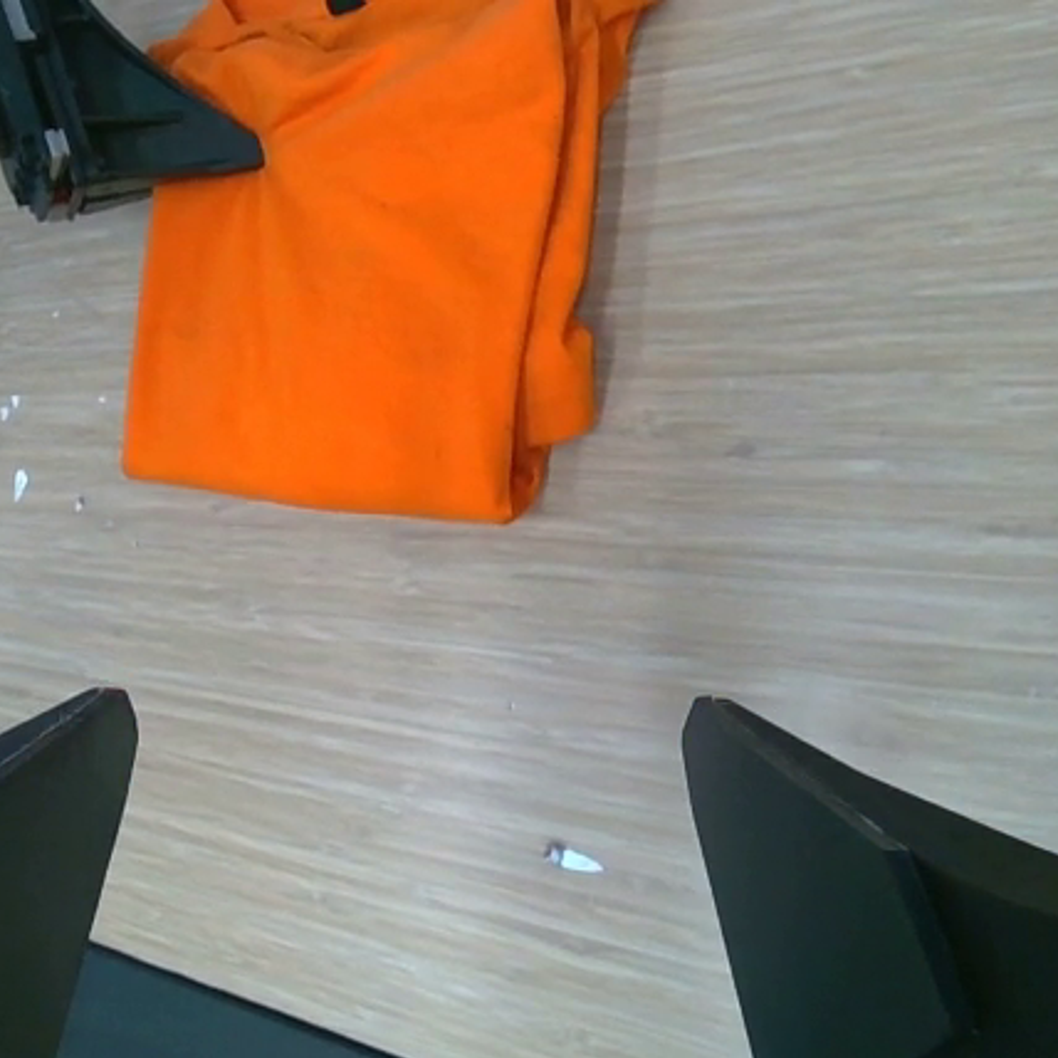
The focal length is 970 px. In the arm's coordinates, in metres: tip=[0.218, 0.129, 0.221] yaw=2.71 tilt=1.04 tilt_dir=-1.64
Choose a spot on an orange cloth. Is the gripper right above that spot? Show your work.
Orange cloth: pixel (362, 339)
Spot straight below the gripper: (724, 680)
Error right in the image ≈ -0.135 m
Error up in the image ≈ 0.133 m
Image right, in the arm's axes = (cos(yaw), sin(yaw)) = (cos(2.71), sin(2.71)) = (-0.908, 0.418)
Image up, in the arm's axes = (-sin(yaw), cos(yaw)) = (-0.418, -0.908)
Move = error right × image right + error up × image up = -0.135 × (-0.908, 0.418) + 0.133 × (-0.418, -0.908) = (0.067, -0.177) m
Goal = tip + move = (0.218, 0.129) + (0.067, -0.177) = (0.285, -0.048) m
Length of the move = √(0.067² + (-0.177)²) = 0.189 m
Lined up (within 0.02 m)? 0.189 ≥ 0.02, so no
